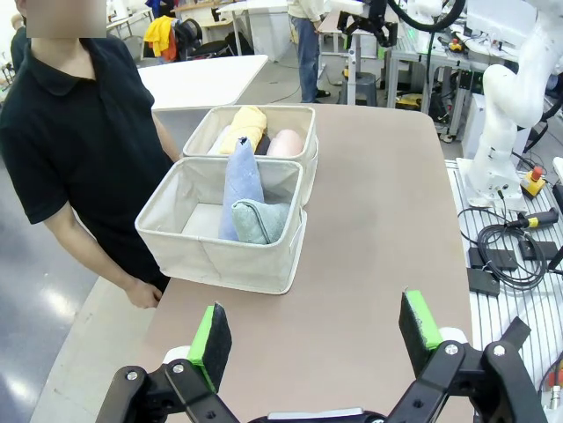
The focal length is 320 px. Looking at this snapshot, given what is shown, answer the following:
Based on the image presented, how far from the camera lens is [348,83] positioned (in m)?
2.114

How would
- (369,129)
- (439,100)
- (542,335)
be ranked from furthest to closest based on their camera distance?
(439,100) → (369,129) → (542,335)

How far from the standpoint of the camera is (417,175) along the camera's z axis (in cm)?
76.9

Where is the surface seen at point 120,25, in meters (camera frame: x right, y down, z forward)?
(-2.190, -2.607, 3.429)

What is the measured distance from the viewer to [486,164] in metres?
0.814

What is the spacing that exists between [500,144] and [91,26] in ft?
3.386

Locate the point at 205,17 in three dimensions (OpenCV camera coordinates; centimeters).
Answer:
(-96.4, -257.0, 350.5)

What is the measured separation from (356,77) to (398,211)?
6.768 feet

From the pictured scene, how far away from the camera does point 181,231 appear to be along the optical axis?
2.293 feet

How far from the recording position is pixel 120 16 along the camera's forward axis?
3479mm

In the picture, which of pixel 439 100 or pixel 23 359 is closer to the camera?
pixel 23 359

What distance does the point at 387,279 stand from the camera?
57.5 centimetres

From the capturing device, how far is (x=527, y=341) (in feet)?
1.815

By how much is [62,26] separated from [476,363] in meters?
0.638

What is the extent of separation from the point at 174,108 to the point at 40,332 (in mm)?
1550

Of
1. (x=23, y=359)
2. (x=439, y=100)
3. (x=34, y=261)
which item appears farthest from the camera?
(x=439, y=100)

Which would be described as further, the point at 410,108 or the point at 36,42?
the point at 410,108

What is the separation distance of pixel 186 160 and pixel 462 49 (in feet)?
7.621

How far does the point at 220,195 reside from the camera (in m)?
0.728

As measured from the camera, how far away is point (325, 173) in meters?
0.802

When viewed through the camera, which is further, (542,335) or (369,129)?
(369,129)

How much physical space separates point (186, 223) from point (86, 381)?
4.079 feet

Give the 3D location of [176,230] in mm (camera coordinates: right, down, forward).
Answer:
(-225, 33, 670)
